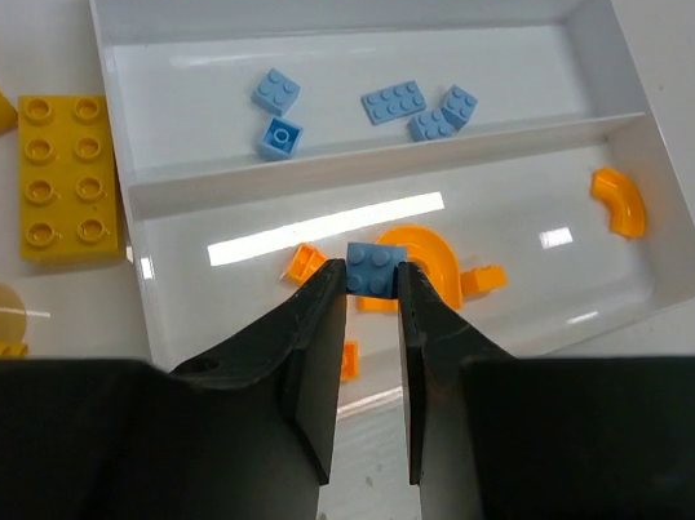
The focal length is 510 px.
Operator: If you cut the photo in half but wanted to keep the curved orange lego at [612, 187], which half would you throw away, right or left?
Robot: left
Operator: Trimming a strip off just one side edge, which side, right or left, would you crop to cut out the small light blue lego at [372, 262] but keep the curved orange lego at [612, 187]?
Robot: left
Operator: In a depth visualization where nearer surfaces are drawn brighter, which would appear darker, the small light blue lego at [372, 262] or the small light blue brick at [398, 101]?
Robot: the small light blue brick
